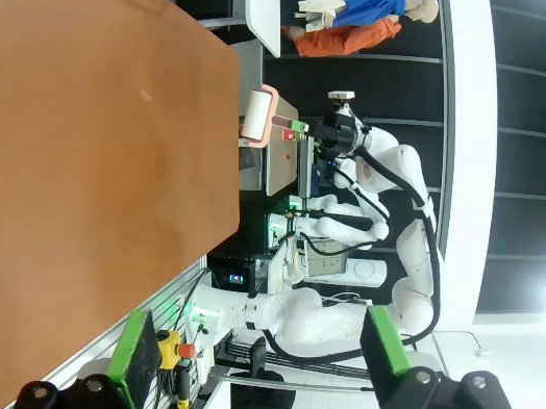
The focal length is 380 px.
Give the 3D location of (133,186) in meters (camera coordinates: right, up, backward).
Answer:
(-0.228, 0.030, -0.592)

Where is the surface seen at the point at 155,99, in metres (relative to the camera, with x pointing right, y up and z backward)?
(-0.211, 0.192, -0.646)

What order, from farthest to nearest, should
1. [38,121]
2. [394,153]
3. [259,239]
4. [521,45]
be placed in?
[521,45] > [259,239] > [394,153] > [38,121]

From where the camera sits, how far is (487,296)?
10.855 ft

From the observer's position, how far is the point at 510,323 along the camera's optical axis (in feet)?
10.657

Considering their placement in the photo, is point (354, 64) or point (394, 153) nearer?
point (394, 153)

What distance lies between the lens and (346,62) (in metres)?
3.127

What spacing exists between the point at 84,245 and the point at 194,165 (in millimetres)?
401

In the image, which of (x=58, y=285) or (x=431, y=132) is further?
(x=431, y=132)

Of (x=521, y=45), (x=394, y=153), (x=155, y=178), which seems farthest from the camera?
(x=521, y=45)

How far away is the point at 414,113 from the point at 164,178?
115.69 inches

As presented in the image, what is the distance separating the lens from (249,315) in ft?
3.558

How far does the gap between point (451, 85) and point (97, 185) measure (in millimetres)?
3261

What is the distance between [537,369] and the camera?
2487mm

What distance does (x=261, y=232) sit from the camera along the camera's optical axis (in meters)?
2.235

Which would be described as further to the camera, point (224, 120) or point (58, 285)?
point (224, 120)

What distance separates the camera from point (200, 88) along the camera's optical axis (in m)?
0.847

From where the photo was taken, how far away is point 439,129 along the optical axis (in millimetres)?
3129

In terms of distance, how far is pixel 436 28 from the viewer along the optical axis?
115.06 inches

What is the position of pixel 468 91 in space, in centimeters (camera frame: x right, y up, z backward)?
(173.5, 100.6, -294.2)

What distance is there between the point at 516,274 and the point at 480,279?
0.435 meters

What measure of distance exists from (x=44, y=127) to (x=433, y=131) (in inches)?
129.71

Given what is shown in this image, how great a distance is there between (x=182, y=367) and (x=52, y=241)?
62.9 centimetres
